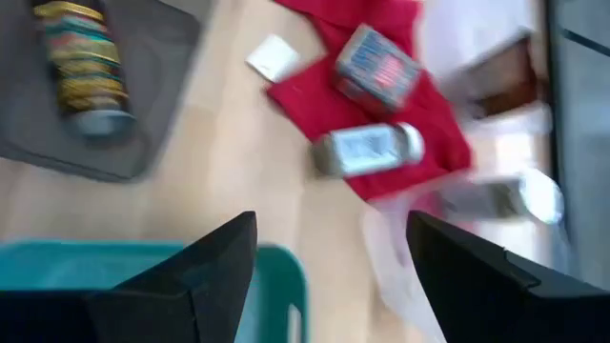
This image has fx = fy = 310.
To tow the teal tray at (62, 265) further from the centre of the photo, which side of it should the rope be tied to, right or left?
left
Would the teal tray at (62, 265) mostly fit inside a crop of the image's right half?
no
